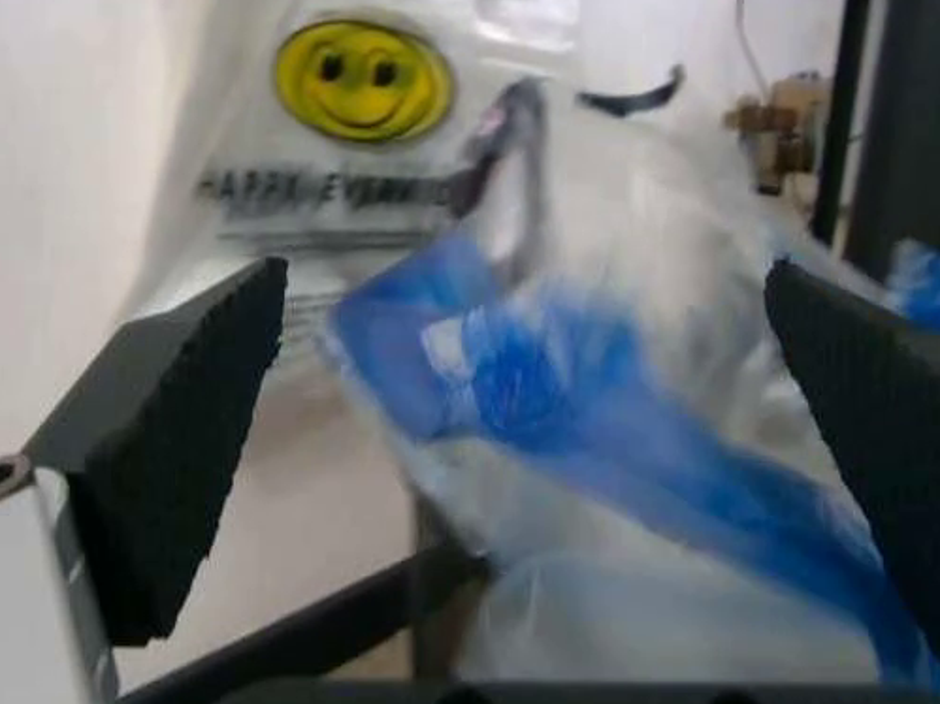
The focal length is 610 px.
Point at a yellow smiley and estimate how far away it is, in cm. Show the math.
Position in the image: (356, 81)
Edges: (274, 62), (448, 101)
Span in pixels = sqrt((448 - 274)^2 + (101 - 62)^2) = 178 px
Actual span ≈ 12.1 cm
Distance = focal length * actual span / span in pixels = 610 * 12.1 / 178 = 41.5 cm
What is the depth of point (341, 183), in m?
0.418
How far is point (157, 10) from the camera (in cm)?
35.1
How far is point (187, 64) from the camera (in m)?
0.315
